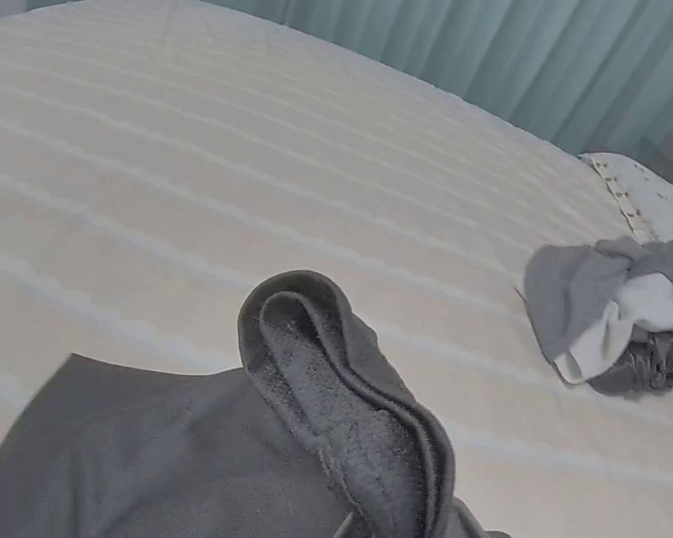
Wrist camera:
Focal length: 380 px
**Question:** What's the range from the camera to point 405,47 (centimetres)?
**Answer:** 135.1 centimetres from the camera.

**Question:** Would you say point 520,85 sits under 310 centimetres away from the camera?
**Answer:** Yes

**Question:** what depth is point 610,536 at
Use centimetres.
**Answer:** The camera is 19.9 centimetres from point 610,536.

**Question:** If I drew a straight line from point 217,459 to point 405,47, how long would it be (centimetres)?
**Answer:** About 154.0 centimetres.

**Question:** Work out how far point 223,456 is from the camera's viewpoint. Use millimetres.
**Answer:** Roughly 188 millimetres.

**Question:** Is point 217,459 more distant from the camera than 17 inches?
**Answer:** No

